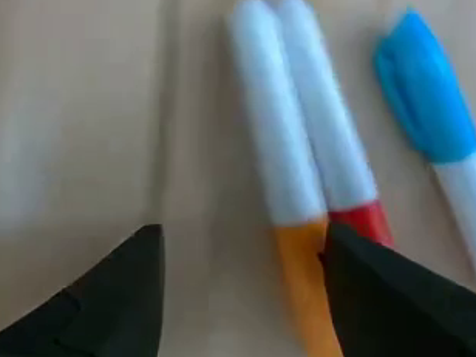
[request] If a vertical line swept across the image from left to right, which would it hit last: the marker at pixel column 286, row 163 or the blue cap at pixel column 416, row 74?
[reply] the blue cap
[request] Would shifting the marker at pixel column 286, row 163 to the left, in the camera's view, reduce its clearance from the blue cap at pixel column 416, row 74?
[reply] no
